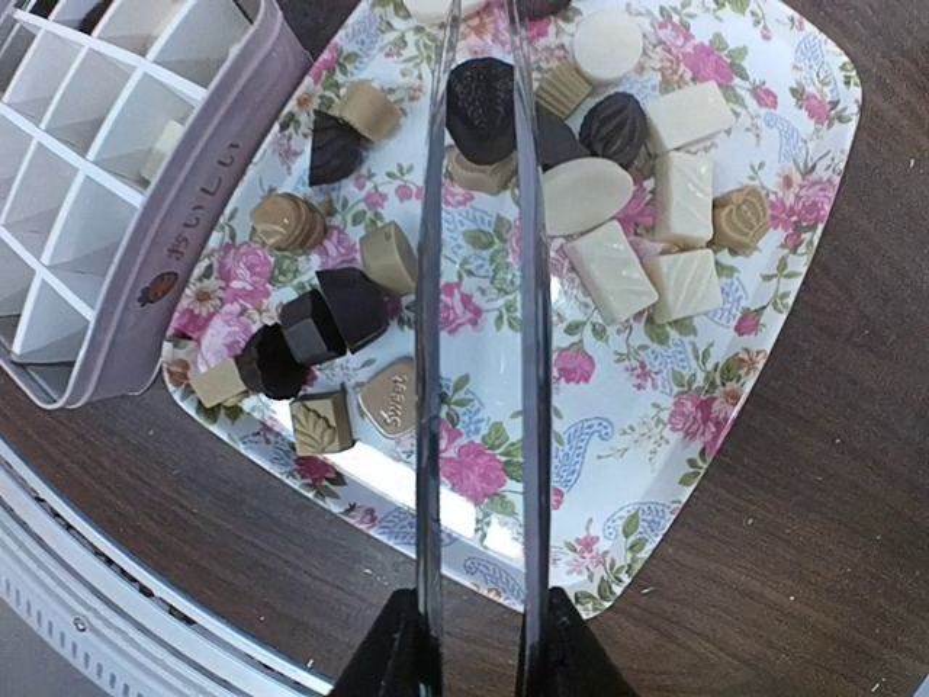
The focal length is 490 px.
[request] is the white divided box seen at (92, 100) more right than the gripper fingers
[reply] nope
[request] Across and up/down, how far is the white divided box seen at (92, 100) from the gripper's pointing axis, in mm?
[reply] left 175, up 125
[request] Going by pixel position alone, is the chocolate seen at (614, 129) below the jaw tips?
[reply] nope
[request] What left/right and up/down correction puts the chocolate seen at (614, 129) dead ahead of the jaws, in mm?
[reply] right 51, up 93
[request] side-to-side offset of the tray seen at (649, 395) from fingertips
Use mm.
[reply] right 68
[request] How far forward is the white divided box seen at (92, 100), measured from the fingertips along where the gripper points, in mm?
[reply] 126
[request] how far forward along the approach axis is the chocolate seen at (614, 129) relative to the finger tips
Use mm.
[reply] 122
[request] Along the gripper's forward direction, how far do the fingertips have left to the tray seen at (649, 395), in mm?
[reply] 100
